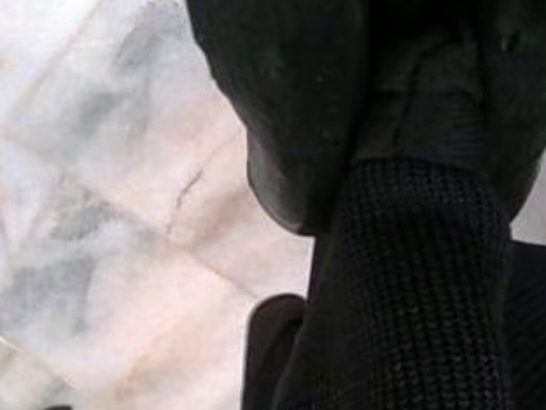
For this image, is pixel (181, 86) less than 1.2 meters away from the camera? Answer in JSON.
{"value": true}
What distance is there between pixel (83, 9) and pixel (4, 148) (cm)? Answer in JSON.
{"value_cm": 19.8}
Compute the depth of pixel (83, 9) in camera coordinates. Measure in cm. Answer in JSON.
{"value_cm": 84.0}
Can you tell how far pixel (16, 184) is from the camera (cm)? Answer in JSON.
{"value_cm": 90.1}
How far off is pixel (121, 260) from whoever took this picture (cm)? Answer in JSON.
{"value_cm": 88.8}
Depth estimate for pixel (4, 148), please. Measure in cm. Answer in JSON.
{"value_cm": 89.7}
